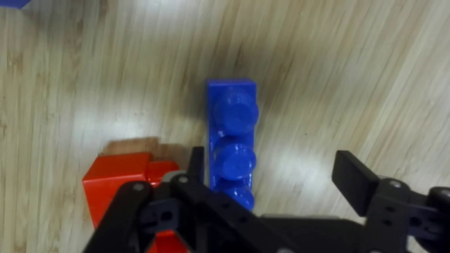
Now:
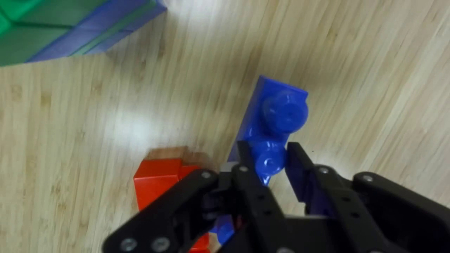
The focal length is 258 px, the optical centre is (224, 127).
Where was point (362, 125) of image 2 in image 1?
[362, 100]
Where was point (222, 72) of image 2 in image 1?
[188, 36]
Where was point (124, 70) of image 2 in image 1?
[52, 35]
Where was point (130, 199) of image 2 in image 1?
[80, 210]
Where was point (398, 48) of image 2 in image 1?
[404, 2]
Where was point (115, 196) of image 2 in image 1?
[59, 208]
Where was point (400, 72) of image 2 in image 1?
[406, 32]
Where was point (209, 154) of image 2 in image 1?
[180, 145]
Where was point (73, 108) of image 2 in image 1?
out of view
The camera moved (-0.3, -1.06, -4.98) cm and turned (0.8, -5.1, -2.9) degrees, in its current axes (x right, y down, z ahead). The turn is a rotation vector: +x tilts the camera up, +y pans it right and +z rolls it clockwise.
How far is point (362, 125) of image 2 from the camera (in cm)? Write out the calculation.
Match in image 1: (362, 100)
Lens distortion: small
Corrected for the turn = (362, 100) rotated by (-0.8, 5.1, 2.9) degrees = (394, 110)
Parallax in x = 394 - 362 = 32 px
Pixels from centre = 394 - 224 = 170 px
Depth = (focal length · move right - pixels from centre · move ahead) / parallax = (258 · (-0.3) - 170 · (-4.98)) / 32 = (-77.4 - (-846.6)) / 32 = 769.2 / 32 = 24.0 cm
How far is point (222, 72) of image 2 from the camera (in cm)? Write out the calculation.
Match in image 1: (188, 36)
Lens distortion: small
Corrected for the turn = (188, 36) rotated by (-0.8, 5.1, 2.9) degrees = (216, 40)
Parallax in y = 40 - 72 = -32 px
Pixels from centre = 40 - 127 = -87 px
Depth = (focal length · move down - pixels from centre · move ahead) / parallax = (258 · (-1.06) - (-87) · (-4.98)) / (-32) = (-273.48 - 433.26) / (-32) = -706.74 / (-32) = 22.1 cm
